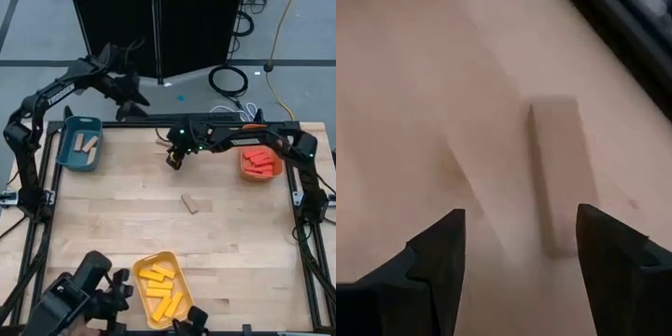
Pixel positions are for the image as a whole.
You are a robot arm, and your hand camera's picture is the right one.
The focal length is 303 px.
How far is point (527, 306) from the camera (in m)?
0.132
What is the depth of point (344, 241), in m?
0.143
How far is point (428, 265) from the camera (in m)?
0.068
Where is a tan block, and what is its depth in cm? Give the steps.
Location: (560, 177)
Endpoints: (533, 181), (592, 173)
Size in pixels = √((592 − 533)² + (181 − 173)²) = 60 px
Actual size ≈ 2.8 cm
Depth = focal length × actual size ÷ size in pixels = 303 × 2.8 ÷ 60 = 14.1 cm
